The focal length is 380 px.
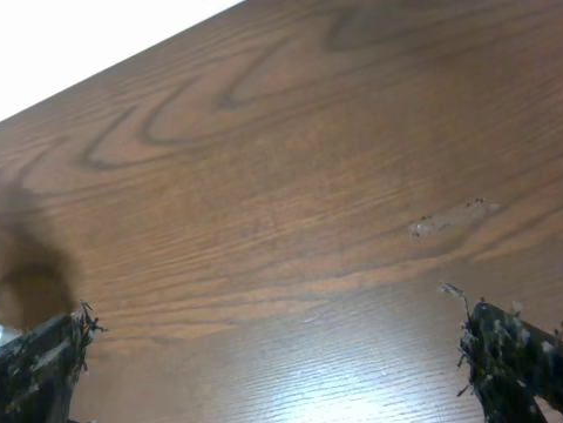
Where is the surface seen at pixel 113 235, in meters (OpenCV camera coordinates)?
(-0.206, 0.029, 0.455)

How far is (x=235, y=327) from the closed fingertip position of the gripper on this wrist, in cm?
33.5

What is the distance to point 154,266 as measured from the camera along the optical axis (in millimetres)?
441

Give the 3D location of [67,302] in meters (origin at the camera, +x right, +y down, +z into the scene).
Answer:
(-0.269, 0.114, 0.464)

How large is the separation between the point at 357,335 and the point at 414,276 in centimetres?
8.1

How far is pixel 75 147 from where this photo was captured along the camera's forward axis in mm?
476

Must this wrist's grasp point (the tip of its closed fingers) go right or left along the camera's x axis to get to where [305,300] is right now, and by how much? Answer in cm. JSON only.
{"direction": "right", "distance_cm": 2.9}

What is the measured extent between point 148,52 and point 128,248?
24.2 cm

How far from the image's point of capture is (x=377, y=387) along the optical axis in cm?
37.8

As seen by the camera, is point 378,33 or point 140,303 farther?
point 140,303

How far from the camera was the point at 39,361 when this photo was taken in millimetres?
76

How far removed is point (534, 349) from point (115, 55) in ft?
1.659

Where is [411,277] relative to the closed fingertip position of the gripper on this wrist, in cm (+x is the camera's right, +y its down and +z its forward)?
(13.1, 3.0, 28.3)

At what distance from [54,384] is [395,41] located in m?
0.415

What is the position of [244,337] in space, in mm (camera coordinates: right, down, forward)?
(-40, 136, 411)

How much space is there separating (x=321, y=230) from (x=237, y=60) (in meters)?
0.217

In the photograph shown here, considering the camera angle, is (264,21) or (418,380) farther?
(264,21)

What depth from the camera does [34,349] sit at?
7.5 cm

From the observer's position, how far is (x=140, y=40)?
1.456ft

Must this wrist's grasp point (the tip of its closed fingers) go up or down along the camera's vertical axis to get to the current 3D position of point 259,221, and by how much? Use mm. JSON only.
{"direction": "up", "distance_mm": 23}

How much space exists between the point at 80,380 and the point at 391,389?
1.191 ft

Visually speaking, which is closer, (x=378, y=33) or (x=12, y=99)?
(x=378, y=33)

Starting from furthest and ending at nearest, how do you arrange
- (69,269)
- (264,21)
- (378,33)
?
(69,269)
(264,21)
(378,33)

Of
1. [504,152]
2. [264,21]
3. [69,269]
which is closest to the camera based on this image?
[504,152]

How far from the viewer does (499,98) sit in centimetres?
37.1

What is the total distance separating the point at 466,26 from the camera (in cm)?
38.2

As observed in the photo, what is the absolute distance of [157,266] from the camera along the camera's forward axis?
1.441ft
